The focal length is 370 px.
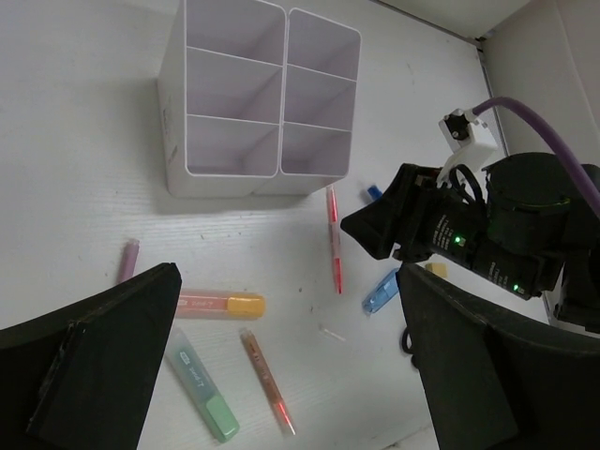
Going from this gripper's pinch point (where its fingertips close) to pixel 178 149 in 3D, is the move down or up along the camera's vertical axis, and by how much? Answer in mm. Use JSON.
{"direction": "up", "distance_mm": 89}

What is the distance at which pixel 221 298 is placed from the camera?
0.373 metres

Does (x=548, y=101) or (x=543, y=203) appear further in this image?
(x=548, y=101)

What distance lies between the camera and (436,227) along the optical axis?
1.126ft

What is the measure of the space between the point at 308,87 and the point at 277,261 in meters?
0.197

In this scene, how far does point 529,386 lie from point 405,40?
738mm

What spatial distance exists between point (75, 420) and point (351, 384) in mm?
404

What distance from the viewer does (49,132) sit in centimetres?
33.3

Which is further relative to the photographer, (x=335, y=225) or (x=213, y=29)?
(x=335, y=225)

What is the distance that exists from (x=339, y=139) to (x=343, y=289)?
18.7 cm

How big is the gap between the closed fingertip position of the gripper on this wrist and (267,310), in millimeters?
271

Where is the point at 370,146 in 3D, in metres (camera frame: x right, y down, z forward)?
(0.104, -0.128, 0.561)

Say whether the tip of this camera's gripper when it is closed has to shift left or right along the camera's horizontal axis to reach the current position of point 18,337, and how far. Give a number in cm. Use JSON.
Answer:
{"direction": "left", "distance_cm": 5.3}

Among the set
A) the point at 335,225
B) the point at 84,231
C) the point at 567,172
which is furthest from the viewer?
the point at 335,225

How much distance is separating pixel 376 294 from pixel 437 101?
1.370 feet

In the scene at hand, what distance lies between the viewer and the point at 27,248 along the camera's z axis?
30.5 cm

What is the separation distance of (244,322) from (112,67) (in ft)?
0.988

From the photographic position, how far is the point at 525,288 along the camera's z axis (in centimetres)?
29.3

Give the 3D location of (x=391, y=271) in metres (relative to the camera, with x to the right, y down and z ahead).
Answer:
(0.126, 0.058, 0.520)

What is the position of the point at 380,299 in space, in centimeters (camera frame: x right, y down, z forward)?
(10.2, 9.2, 48.5)

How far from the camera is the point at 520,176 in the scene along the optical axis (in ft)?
0.837

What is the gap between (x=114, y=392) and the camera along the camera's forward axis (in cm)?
10.0

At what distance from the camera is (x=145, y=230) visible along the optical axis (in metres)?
0.359

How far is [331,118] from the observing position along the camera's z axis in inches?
17.23

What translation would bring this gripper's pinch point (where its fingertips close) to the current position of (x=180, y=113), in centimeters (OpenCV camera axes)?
(-10.1, -11.8, 16.9)

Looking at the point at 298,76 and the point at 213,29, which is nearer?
the point at 213,29

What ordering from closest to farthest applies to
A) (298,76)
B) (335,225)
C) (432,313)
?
(432,313)
(298,76)
(335,225)
